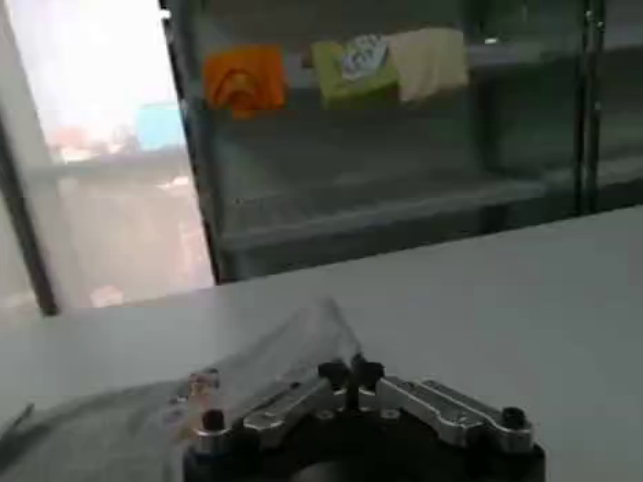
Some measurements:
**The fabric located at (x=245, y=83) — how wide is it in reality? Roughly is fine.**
18 centimetres

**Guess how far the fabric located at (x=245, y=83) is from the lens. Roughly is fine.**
102 centimetres

